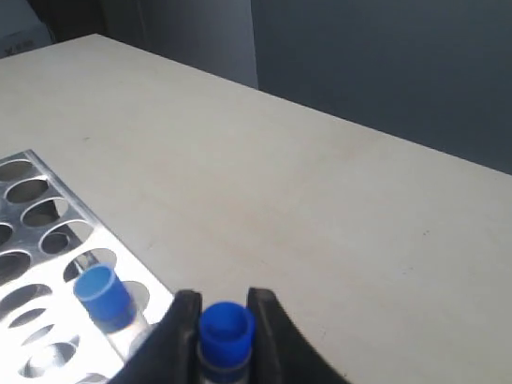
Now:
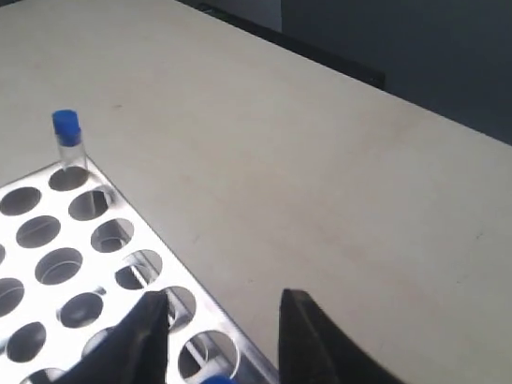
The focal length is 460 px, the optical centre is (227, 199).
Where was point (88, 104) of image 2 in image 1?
[57, 137]
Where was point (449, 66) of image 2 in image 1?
[412, 110]
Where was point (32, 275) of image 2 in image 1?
out of view
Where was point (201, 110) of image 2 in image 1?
[166, 138]
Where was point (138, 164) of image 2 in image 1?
[99, 185]
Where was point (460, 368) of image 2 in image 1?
[404, 350]
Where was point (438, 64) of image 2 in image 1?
[401, 109]
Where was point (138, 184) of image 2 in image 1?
[98, 201]
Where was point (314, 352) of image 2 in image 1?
on the gripper
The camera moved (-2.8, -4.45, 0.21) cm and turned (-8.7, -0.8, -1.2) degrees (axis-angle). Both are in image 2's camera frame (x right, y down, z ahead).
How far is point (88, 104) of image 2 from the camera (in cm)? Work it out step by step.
Same point in image 1: (57, 137)
Lens distortion: small
Without the rotation = (57, 137) rotated by (8.7, 0.8, 1.2) degrees = (61, 61)
Parallax in y = 61 − 104 = -43 px
Pixels from centre = 61 − 199 = -138 px
Depth = (focal length × move down − pixels from centre × move ahead) ÷ parallax = (460 × (-4.45) − (-138) × 0.21) ÷ (-43) = (-2047 − (-28.98)) ÷ (-43) = -2018.02 ÷ (-43) = 46.9 cm
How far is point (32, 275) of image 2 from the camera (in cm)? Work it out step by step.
Same point in image 1: out of view, so can't triangulate
Estimated depth ≈ 19.8 cm
